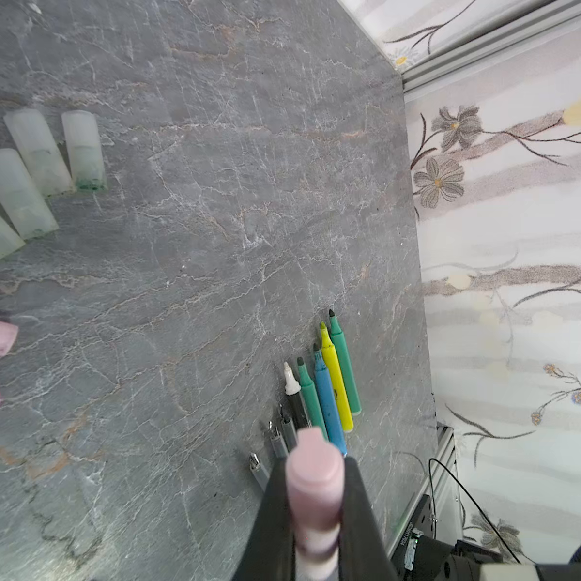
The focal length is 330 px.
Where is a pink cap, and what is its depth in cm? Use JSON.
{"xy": [314, 468], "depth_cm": 7.1}
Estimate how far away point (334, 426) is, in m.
0.33
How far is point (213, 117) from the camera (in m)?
0.25
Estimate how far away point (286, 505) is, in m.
0.07
